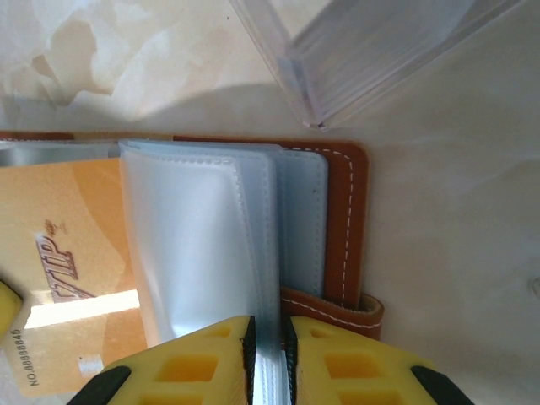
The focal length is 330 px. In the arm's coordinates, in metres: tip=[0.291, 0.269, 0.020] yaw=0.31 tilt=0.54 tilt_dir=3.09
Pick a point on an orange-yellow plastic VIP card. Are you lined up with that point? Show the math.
Orange-yellow plastic VIP card: pixel (67, 245)
Spot straight below the gripper: (272, 331)
Error right in the image: about -0.074 m
Error up in the image: about 0.016 m
Image right, in the arm's axes = (cos(yaw), sin(yaw)) = (cos(0.31), sin(0.31)) = (0.952, 0.305)
Image up, in the arm's axes = (-sin(yaw), cos(yaw)) = (-0.305, 0.952)
Move = error right * image right + error up * image up = -0.074 * (0.952, 0.305) + 0.016 * (-0.305, 0.952) = (-0.075, -0.007) m
New position = tip + move = (0.291, 0.269) + (-0.075, -0.007) = (0.216, 0.262) m
Distance to move = sqrt((-0.075)^2 + (-0.007)^2) = 0.075 m
Lined up (within 0.02 m)? 0.075 >= 0.02, so no
